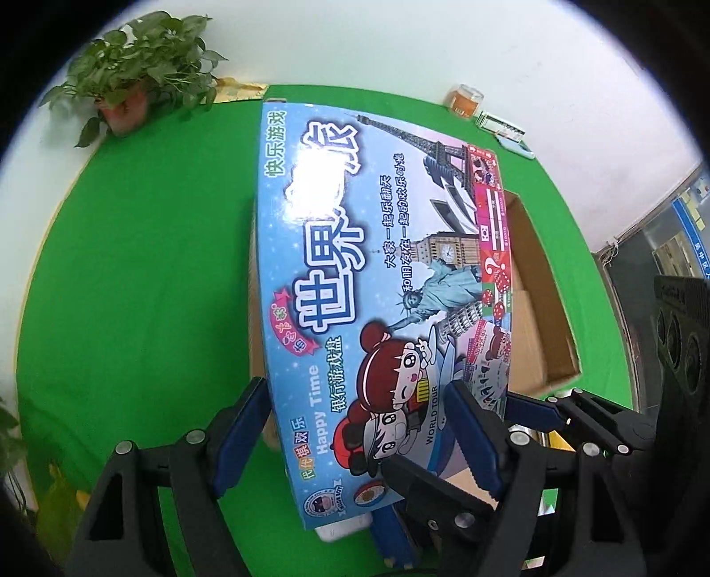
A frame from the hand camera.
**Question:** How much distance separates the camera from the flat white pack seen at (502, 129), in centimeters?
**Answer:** approximately 68.0 centimeters

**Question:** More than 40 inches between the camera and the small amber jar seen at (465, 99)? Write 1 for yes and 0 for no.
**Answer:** 0

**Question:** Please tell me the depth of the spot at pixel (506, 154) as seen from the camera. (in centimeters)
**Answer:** approximately 67.5 centimeters

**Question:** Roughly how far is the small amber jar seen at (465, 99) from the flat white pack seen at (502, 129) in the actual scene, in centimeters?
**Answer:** approximately 17.2 centimeters

